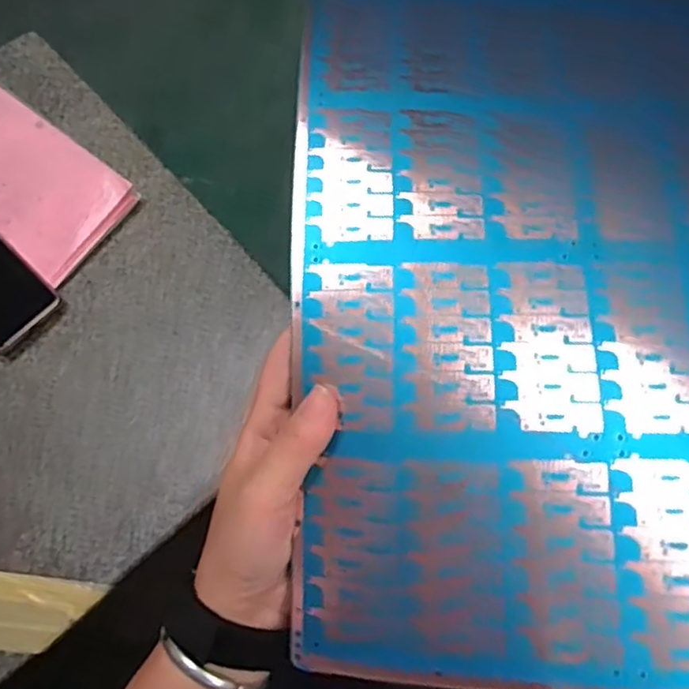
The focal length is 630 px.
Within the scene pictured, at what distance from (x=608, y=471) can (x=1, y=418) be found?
0.532m

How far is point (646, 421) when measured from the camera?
270 mm

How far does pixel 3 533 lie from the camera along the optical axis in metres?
0.544

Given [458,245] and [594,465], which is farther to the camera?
[458,245]

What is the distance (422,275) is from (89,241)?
463 millimetres

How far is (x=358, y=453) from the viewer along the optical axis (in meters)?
0.287

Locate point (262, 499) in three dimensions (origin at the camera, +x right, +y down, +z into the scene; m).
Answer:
(-0.036, 0.067, 0.279)

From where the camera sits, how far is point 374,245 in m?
0.300

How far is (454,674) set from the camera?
26.7cm

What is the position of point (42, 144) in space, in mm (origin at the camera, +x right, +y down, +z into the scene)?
(-332, -221, 668)

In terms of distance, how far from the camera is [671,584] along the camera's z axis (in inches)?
10.13

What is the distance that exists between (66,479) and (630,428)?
473mm

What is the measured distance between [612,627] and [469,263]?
162mm

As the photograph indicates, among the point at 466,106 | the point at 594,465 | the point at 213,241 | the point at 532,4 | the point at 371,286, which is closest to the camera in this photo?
the point at 594,465

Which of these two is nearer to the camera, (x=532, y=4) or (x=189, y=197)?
(x=532, y=4)

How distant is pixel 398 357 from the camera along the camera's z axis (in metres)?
0.288

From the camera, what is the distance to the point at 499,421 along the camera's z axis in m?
0.276

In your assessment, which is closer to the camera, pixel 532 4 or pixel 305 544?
pixel 305 544

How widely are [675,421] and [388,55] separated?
0.774ft

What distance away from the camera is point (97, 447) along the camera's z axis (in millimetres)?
566

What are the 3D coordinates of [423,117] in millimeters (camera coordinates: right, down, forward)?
(41, -120, 324)

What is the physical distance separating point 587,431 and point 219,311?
16.27 inches

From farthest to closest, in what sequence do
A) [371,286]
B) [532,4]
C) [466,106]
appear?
[532,4], [466,106], [371,286]
